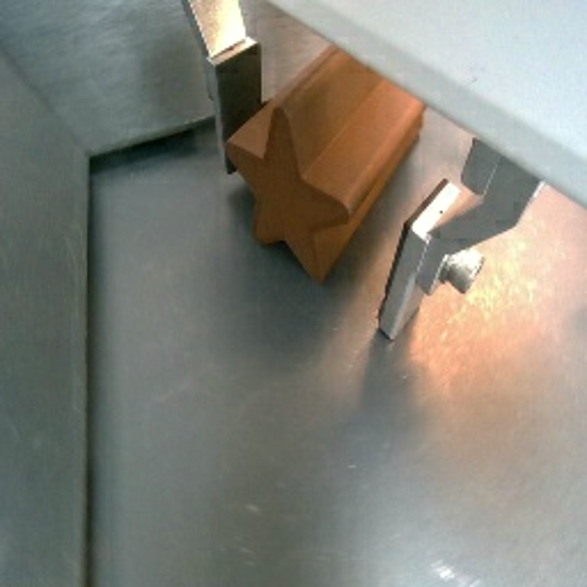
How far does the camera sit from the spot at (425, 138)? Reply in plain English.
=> The camera is 190 millimeters from the spot at (425, 138).
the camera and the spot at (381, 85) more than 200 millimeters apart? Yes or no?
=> No
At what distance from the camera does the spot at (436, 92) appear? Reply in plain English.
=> Depth: 65 millimeters.
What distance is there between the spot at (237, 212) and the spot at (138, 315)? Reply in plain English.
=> Just about 56 millimeters.
